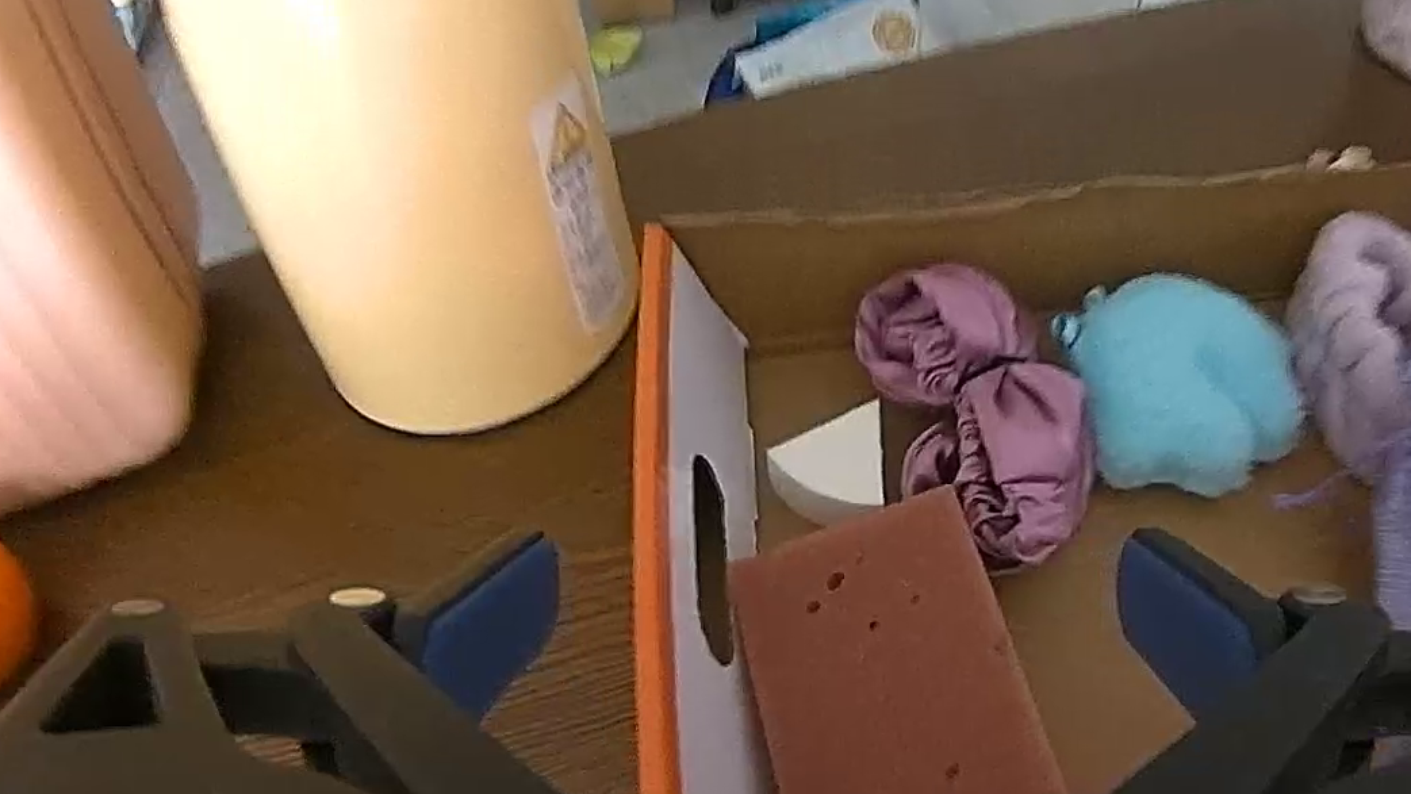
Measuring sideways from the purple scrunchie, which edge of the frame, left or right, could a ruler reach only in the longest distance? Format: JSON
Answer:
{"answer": "left"}
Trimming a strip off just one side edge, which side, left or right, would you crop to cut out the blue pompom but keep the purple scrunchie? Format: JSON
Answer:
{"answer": "right"}
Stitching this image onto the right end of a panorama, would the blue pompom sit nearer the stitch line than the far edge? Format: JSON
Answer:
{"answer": "no"}
